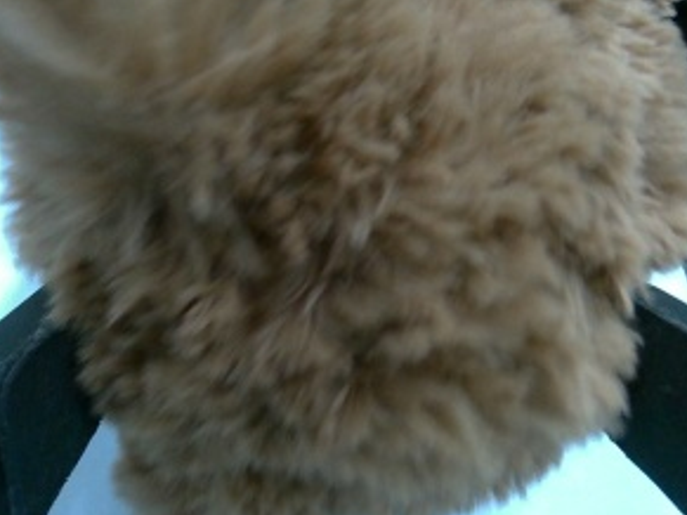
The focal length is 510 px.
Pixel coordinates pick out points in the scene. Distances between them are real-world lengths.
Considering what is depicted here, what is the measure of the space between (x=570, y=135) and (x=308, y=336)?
0.133 feet

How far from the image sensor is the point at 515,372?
68mm

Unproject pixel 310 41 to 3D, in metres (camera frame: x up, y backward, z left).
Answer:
(0.025, -0.058, 0.004)

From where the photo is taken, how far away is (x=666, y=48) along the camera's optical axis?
7.8 cm

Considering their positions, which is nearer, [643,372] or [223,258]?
[223,258]

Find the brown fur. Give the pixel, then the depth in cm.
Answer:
(350,256), 6.1 cm

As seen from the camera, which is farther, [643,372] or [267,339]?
[643,372]

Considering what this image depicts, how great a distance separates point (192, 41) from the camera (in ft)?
0.184

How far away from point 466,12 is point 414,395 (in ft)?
0.157

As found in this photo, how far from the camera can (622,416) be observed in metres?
0.089

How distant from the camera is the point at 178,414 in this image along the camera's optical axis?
0.220 feet

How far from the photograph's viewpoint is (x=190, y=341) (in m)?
0.063

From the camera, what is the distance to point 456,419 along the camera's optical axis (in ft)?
0.221

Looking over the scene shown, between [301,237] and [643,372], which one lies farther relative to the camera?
[643,372]

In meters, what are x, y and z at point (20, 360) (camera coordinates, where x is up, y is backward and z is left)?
(-0.013, -0.062, 0.042)

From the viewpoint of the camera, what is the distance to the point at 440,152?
0.203ft

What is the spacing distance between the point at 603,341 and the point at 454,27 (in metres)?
0.047

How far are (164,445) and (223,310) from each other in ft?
0.077
